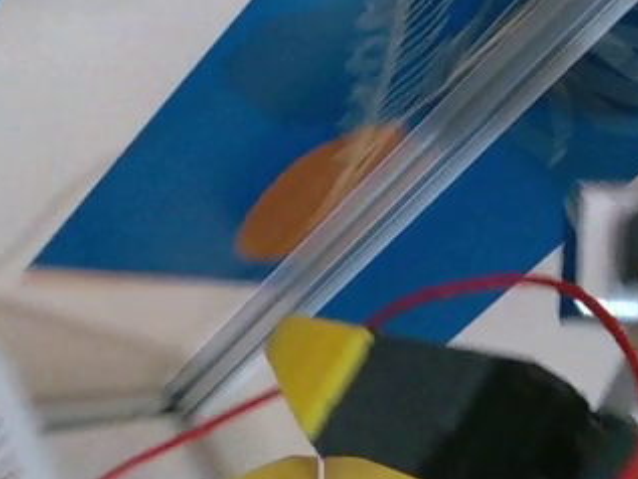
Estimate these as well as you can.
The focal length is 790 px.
- Please report the distance between the lens and point (616,145).
- 59.7 centimeters
- Please report the distance between the lens and point (77,109).
- 40.8 centimeters
- Please report the distance between the lens and point (395,206).
- 66.6 centimeters
- Please report the distance between the lens and point (325,449).
- 22.0 centimeters
- Please report the distance between the lens and point (401,399).
- 21.6 centimeters
- Please report the distance between the lens and point (341,135).
- 58.1 centimeters
- what is distance between point (180,276) and point (325,449)
- 40.6 centimeters
- Compute the depth of point (180,276) in camera coordinates.
- 61.0 centimeters
